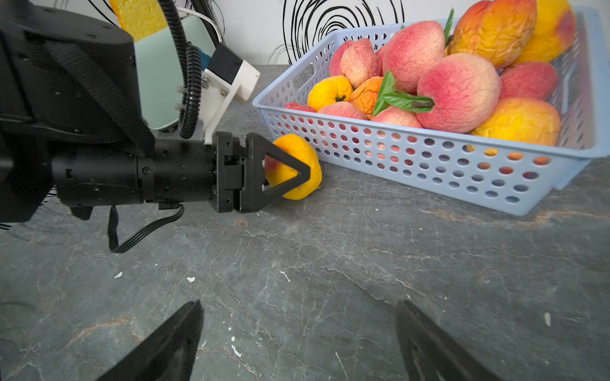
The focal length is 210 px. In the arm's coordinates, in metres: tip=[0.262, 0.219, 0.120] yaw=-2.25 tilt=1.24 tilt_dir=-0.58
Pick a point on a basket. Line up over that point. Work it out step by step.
Basket: pixel (426, 159)
Spot straight below the gripper: (337, 354)
Error right in the picture ~ 0.111 m
Error up in the picture ~ 0.137 m
Picture right, in the arm's axes = (cos(yaw), sin(yaw)) = (cos(-2.25), sin(-2.25)) = (-0.628, -0.778)
Picture up, in the arm's axes = (-sin(yaw), cos(yaw)) = (0.778, -0.628)
Move = error right * picture right + error up * picture up = 0.111 * (-0.628, -0.778) + 0.137 * (0.778, -0.628) = (0.037, -0.172) m
Goal = tip + move = (0.262, 0.219) + (0.037, -0.172) = (0.299, 0.047) m
Distance to move = sqrt(0.037**2 + (-0.172)**2) = 0.176 m
Lined up before the move (within 0.02 m)? 0.176 >= 0.02, so no
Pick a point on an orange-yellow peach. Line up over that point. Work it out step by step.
Orange-yellow peach: pixel (494, 28)
Spot straight below the gripper: (337, 354)
Error right in the picture ~ 0.200 m
Error up in the picture ~ 0.227 m
Picture right, in the arm's axes = (cos(yaw), sin(yaw)) = (cos(-2.25), sin(-2.25)) = (-0.628, -0.778)
Picture up, in the arm's axes = (-sin(yaw), cos(yaw)) = (0.778, -0.628)
Move = error right * picture right + error up * picture up = 0.200 * (-0.628, -0.778) + 0.227 * (0.778, -0.628) = (0.051, -0.298) m
Goal = tip + move = (0.262, 0.219) + (0.051, -0.298) = (0.313, -0.079) m
Distance to move = sqrt(0.051**2 + (-0.298)**2) = 0.302 m
Lined up before the move (within 0.02 m)? 0.302 >= 0.02, so no
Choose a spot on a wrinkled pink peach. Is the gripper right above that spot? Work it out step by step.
Wrinkled pink peach: pixel (361, 64)
Spot straight below the gripper: (337, 354)
Error right in the picture ~ 0.083 m
Error up in the picture ~ 0.313 m
Picture right, in the arm's axes = (cos(yaw), sin(yaw)) = (cos(-2.25), sin(-2.25)) = (-0.628, -0.778)
Picture up, in the arm's axes = (-sin(yaw), cos(yaw)) = (0.778, -0.628)
Move = error right * picture right + error up * picture up = 0.083 * (-0.628, -0.778) + 0.313 * (0.778, -0.628) = (0.191, -0.261) m
Goal = tip + move = (0.262, 0.219) + (0.191, -0.261) = (0.453, -0.042) m
Distance to move = sqrt(0.191**2 + (-0.261)**2) = 0.323 m
Lined up (within 0.02 m)? 0.323 >= 0.02, so no
